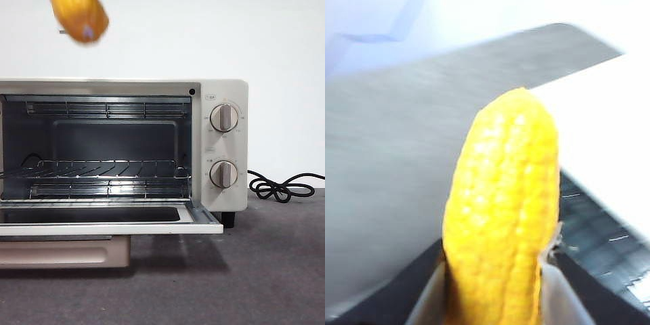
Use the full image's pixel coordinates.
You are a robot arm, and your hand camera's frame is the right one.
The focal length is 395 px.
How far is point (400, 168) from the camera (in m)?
0.544
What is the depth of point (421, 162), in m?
0.557
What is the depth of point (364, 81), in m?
0.704
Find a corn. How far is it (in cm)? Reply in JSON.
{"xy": [502, 201], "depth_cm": 11.1}
